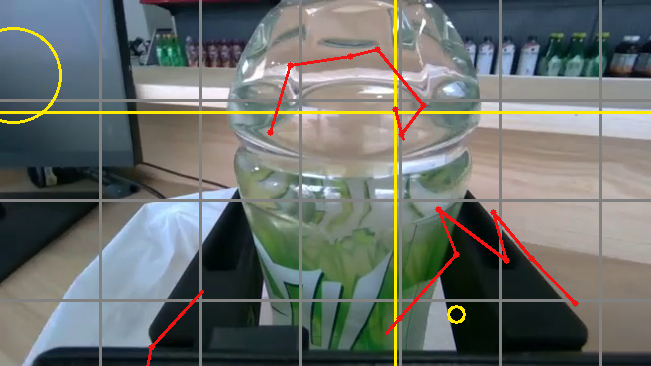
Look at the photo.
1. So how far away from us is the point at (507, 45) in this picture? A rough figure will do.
140 centimeters
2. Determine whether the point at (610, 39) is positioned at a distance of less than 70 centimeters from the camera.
no
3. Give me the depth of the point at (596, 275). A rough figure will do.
32 centimeters
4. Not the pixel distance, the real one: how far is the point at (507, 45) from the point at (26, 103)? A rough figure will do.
160 centimeters
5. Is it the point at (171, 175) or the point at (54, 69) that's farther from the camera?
the point at (171, 175)
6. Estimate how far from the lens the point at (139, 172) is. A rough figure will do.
52 centimeters
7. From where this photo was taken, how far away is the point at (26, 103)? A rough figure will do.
32 centimeters
